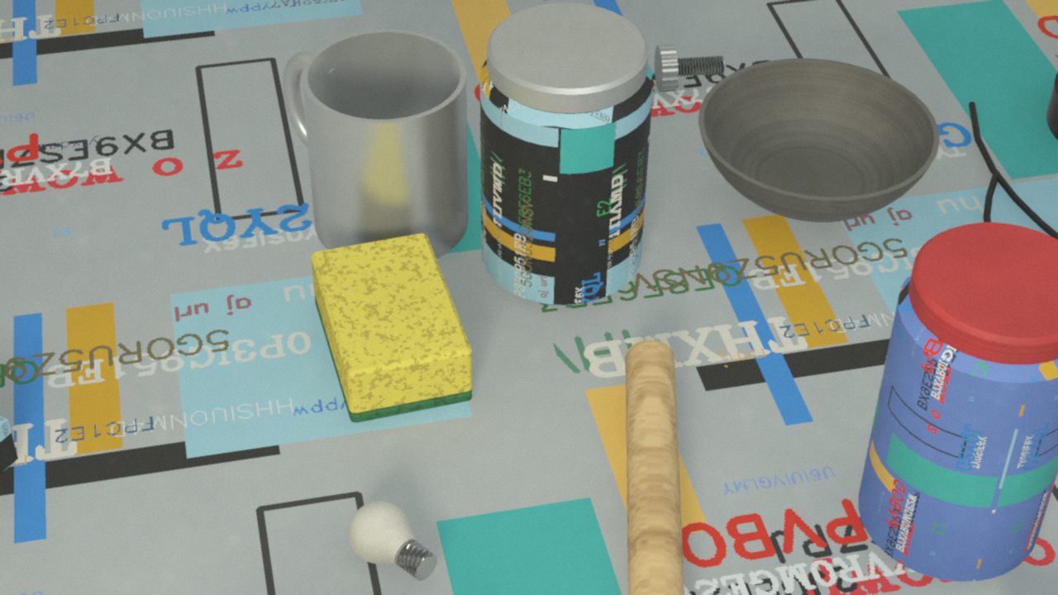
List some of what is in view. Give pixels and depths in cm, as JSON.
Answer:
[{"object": "sponge", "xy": [391, 327], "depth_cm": 88.2}, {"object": "jar", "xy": [968, 406], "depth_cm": 73.3}]

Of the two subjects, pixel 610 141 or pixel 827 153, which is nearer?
pixel 610 141

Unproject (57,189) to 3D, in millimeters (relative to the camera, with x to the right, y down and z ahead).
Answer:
(-271, -62, 1018)

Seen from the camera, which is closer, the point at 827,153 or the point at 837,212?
the point at 837,212

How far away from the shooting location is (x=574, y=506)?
842mm

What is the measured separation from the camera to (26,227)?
3.256ft

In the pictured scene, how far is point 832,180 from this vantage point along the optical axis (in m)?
1.03

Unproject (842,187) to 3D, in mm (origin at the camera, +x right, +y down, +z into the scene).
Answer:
(181, -64, 1022)

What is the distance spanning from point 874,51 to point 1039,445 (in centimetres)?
44.4

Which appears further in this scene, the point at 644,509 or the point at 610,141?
the point at 610,141

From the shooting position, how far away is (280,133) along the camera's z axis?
106.1 cm

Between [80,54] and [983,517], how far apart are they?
645 mm

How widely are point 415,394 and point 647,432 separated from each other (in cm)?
11.9

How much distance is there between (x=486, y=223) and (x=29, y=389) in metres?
0.25

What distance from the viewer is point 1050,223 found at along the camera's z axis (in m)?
1.01

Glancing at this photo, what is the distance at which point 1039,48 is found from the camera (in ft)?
3.74

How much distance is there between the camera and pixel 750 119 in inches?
41.25

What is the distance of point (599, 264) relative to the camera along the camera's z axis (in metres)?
0.93
